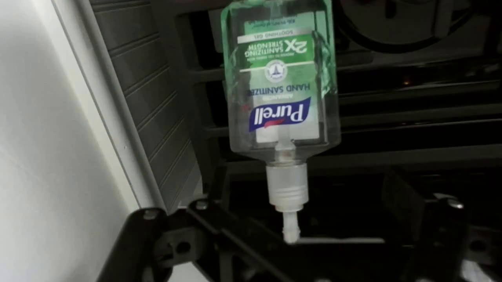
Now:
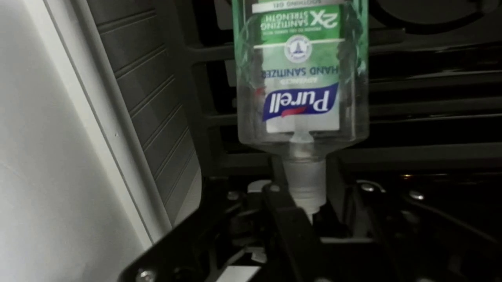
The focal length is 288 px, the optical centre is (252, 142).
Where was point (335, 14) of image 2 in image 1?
[305, 42]
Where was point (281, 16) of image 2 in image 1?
[261, 45]
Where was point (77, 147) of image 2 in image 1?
[91, 158]
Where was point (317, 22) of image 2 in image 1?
[291, 49]
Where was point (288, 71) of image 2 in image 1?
[268, 89]
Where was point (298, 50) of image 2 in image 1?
[276, 72]
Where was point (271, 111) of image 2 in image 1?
[256, 123]
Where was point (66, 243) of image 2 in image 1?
[81, 244]
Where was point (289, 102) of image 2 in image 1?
[270, 114]
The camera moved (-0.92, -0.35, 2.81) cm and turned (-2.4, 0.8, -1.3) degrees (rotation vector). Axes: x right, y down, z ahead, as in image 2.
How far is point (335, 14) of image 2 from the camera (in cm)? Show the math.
Match in image 1: (305, 42)
Lens distortion: small
Without the rotation = (305, 42) rotated by (2.4, -0.8, 1.3) degrees = (304, 30)
Parallax in x = 304 - 335 = -31 px
Pixels from centre = 304 - 252 = 52 px
Depth = (focal length × move right - pixels from centre × move ahead) / parallax = (288 × (-0.92) - 52 × 2.81) / (-31) = (-264.96 - 146.12) / (-31) = -411.08 / (-31) = 13.3 cm
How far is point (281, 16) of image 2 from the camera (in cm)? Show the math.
Match in image 1: (261, 45)
Lens distortion: small
Without the rotation = (261, 45) rotated by (2.4, -0.8, 1.3) degrees = (259, 32)
Parallax in x = 259 - 281 = -22 px
Pixels from centre = 259 - 252 = 7 px
Depth = (focal length × move right - pixels from centre × move ahead) / parallax = (288 × (-0.92) - 7 × 2.81) / (-22) = (-264.96 - 19.67) / (-22) = -284.63 / (-22) = 12.9 cm
